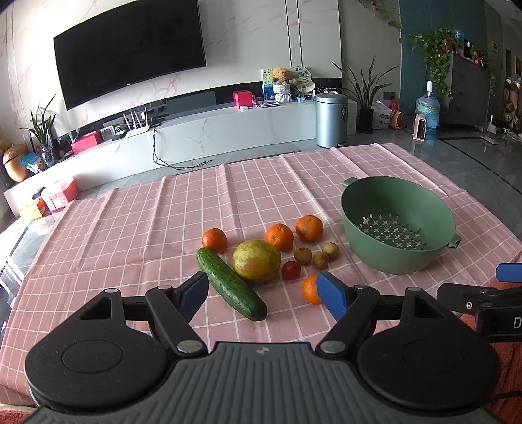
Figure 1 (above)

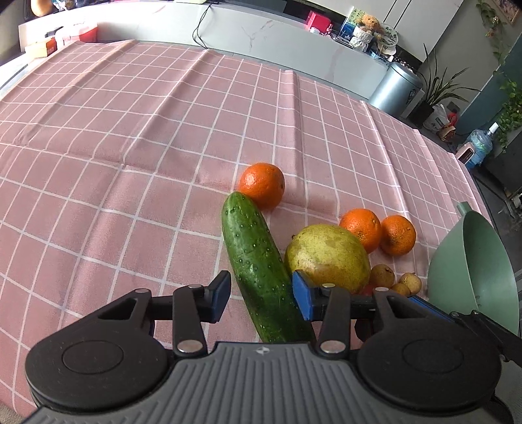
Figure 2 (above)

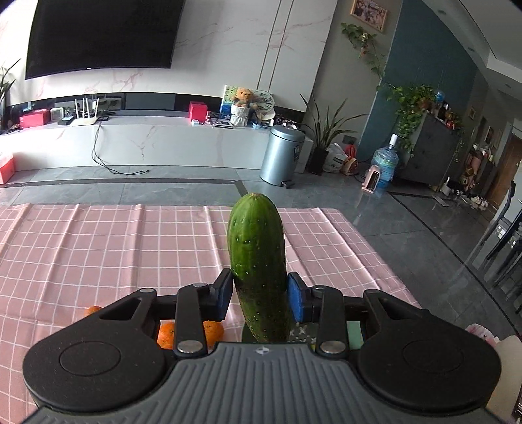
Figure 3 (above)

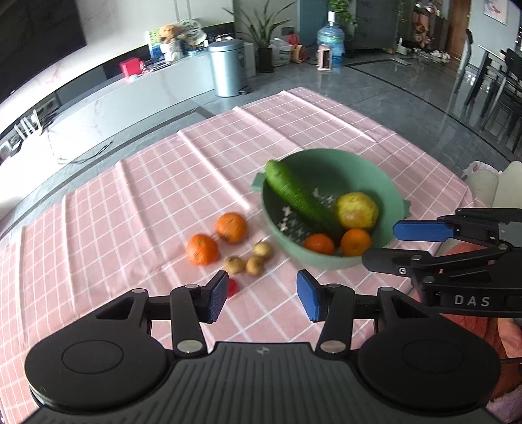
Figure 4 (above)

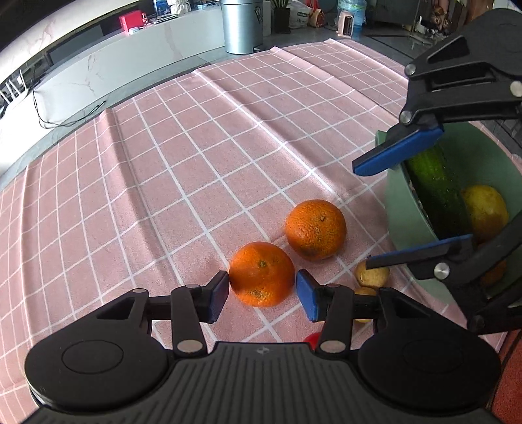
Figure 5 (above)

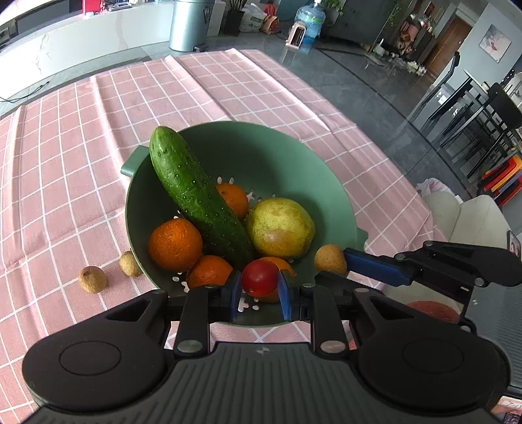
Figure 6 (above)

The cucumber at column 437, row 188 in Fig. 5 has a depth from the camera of 0.5 ft.
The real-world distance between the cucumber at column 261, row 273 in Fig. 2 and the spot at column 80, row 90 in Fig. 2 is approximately 1.2 ft.
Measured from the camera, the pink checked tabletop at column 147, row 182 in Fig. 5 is 0.8 ft away.
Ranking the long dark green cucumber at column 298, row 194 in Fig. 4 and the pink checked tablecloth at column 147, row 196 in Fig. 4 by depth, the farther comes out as the pink checked tablecloth.
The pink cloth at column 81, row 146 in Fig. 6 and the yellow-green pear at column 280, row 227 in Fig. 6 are 0.9 ft apart.
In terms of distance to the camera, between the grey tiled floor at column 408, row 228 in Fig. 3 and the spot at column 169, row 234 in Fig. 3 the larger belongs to the grey tiled floor at column 408, row 228 in Fig. 3.
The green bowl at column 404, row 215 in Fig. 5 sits 0.4 ft from the camera.
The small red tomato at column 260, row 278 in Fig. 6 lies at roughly 0.5 ft from the camera.
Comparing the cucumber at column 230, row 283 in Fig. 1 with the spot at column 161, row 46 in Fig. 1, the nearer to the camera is the cucumber at column 230, row 283 in Fig. 1.
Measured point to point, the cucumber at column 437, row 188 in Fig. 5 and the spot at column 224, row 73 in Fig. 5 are 1.2 ft apart.
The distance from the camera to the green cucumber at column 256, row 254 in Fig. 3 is 0.4 ft.
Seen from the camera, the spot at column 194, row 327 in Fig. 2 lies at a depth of 0.2 ft.
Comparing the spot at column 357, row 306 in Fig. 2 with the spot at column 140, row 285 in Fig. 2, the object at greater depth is the spot at column 140, row 285 in Fig. 2.
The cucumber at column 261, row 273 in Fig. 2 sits 0.5 ft from the camera.
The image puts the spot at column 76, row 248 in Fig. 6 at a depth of 0.6 ft.
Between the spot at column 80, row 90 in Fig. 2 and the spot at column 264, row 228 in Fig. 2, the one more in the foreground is the spot at column 264, row 228 in Fig. 2.
